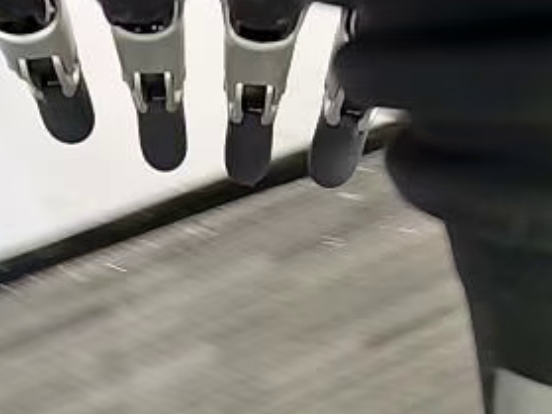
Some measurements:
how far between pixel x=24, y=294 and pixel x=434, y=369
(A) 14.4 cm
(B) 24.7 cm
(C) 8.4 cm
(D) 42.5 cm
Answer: D
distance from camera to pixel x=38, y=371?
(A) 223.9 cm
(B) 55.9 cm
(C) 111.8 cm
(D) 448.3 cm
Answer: B
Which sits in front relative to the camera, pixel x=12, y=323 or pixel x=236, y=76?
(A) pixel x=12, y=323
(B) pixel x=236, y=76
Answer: B
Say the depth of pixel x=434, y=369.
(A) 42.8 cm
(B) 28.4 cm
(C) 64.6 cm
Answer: C
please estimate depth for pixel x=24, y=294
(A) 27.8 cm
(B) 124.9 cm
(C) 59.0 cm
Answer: C
